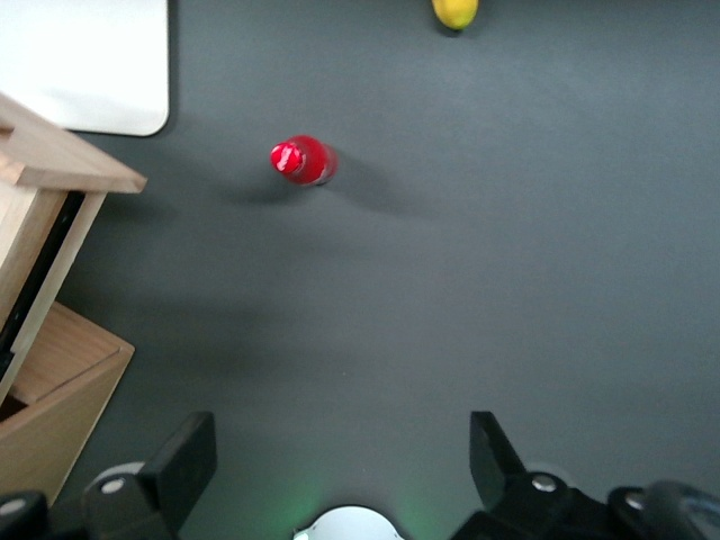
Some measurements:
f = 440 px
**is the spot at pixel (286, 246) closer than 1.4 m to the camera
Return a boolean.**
True

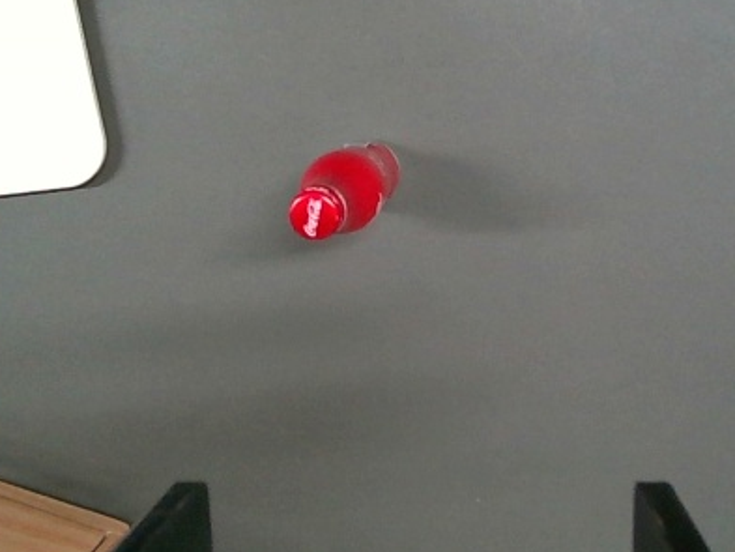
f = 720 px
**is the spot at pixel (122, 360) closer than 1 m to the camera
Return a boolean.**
True

